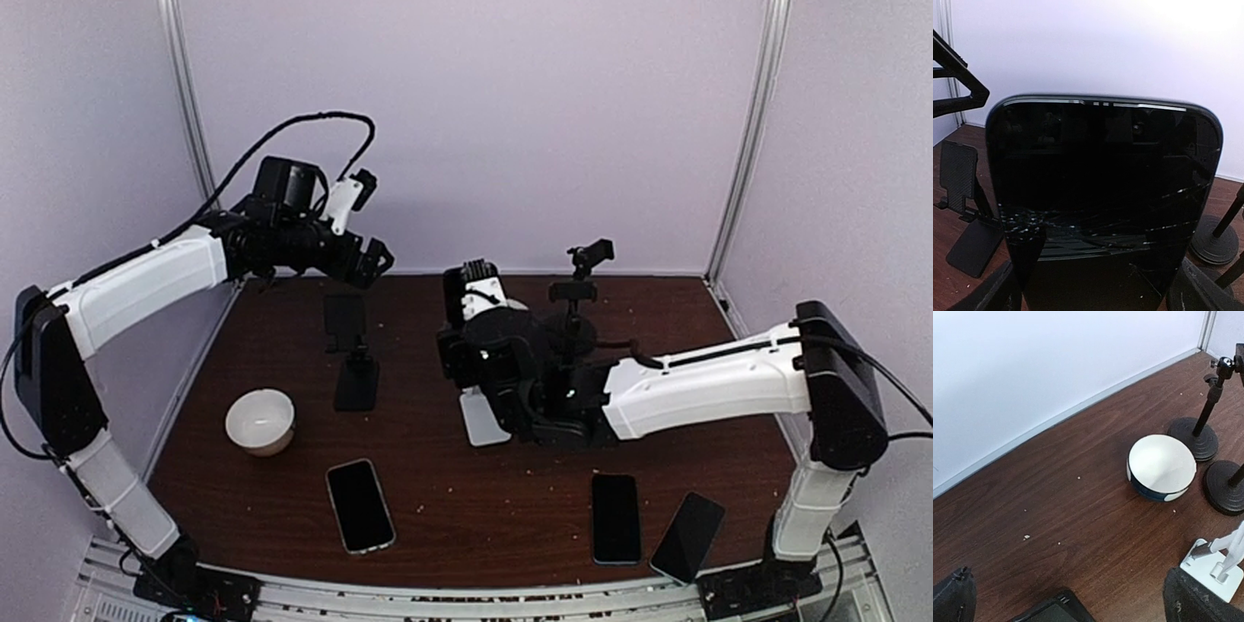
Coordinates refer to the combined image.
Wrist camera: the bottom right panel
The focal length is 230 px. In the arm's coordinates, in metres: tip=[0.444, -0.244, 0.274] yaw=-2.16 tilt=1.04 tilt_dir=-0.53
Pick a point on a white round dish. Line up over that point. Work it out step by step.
White round dish: at (1160, 467)
Where the gripper would land: (1088, 600)
Gap right in the image ≈ 0.135 m
Gap up in the image ≈ 0.206 m
Image right, in the arm's axes = (cos(yaw), sin(yaw)) = (cos(-2.16), sin(-2.16)) = (-0.556, -0.831)
Image up, in the arm's axes = (-sin(yaw), cos(yaw)) = (0.831, -0.556)
Move = gap right · image right + gap up · image up = 0.135 · (-0.556, -0.831) + 0.206 · (0.831, -0.556) = (0.096, -0.227) m
Goal = tip + move = (0.444, -0.244) + (0.096, -0.227) = (0.540, -0.471) m
Length of the move = √(0.096² + (-0.227)²) = 0.246 m
Already lined up (within 0.02 m)? 0.246 ≥ 0.02, so no
